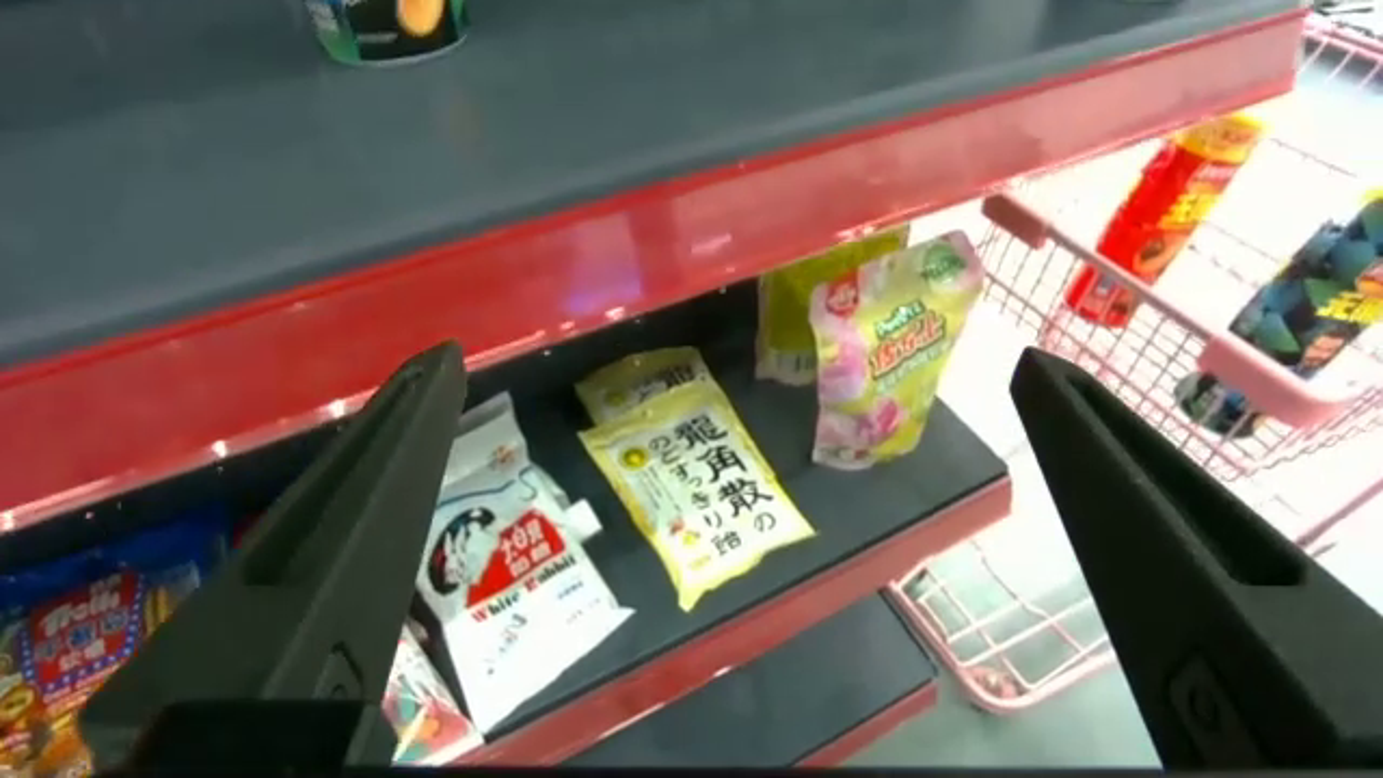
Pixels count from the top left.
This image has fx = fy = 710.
**Question:** How wide is the yellow bag at (675, 452) from the gripper's point of view, in cm? Answer in a sentence.
**Answer:** I'd put it at 13.1 cm.

